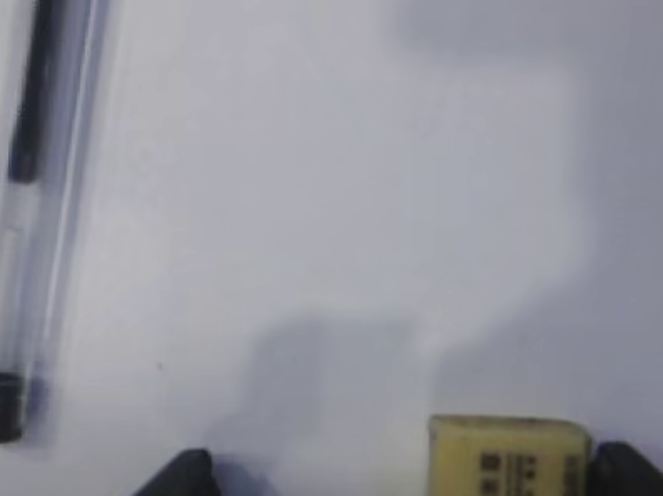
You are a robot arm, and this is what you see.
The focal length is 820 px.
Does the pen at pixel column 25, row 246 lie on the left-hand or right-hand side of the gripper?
left
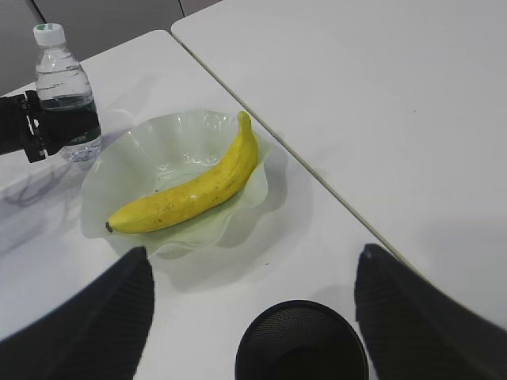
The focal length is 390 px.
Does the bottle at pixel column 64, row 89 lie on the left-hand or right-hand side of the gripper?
left
